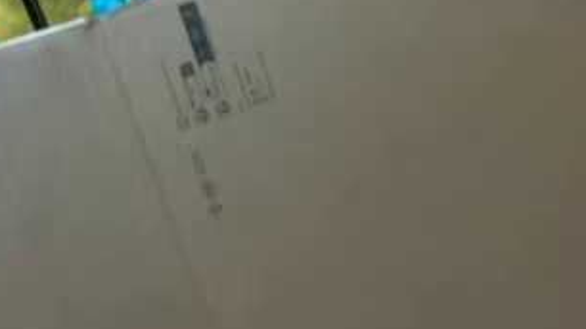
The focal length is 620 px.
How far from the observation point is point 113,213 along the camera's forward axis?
0.668 m

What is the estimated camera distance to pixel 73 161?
25.94 inches

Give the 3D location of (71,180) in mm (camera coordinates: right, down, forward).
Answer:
(-232, 18, 659)

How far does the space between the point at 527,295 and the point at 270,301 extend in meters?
0.302

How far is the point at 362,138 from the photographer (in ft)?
2.265

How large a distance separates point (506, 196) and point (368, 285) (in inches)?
7.46

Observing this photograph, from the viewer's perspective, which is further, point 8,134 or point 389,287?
point 389,287

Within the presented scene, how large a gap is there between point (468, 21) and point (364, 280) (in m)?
0.312

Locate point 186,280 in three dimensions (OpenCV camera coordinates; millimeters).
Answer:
(-116, 128, 683)

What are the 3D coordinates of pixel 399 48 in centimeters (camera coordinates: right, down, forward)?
(11.8, -12.7, 68.6)

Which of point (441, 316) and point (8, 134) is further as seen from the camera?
point (441, 316)

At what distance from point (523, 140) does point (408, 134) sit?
0.442 ft

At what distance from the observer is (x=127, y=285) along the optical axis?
0.675 metres

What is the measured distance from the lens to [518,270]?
2.354ft

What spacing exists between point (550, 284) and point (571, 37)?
287 millimetres

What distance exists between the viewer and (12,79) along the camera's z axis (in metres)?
0.646

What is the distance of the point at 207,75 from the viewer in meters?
0.673

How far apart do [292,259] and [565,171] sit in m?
0.333

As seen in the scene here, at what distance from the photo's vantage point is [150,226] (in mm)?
674

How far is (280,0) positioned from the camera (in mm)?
675
